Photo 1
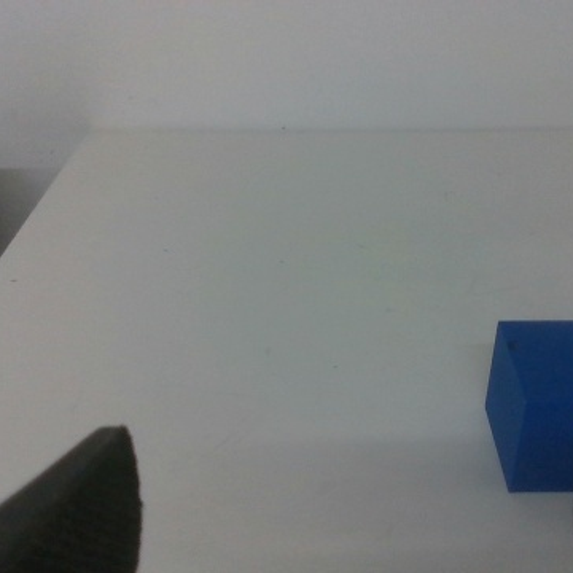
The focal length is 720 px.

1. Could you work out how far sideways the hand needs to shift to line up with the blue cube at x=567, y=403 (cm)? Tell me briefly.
8.0 cm to the right, roughly.
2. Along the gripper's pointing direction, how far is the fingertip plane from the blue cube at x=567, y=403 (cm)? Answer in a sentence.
The blue cube at x=567, y=403 is 13.2 cm ahead.
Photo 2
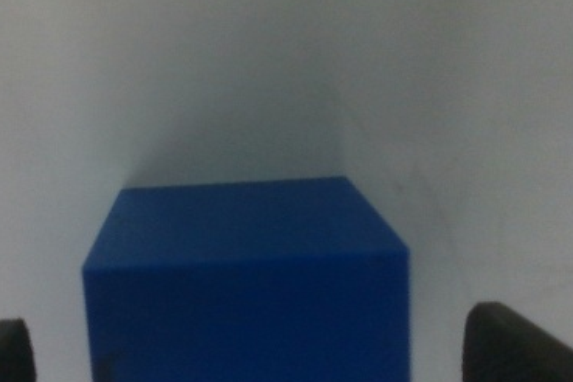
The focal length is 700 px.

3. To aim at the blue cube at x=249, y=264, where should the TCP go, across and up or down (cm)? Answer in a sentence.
Move 0.1 cm to the left and 2.3 cm up.
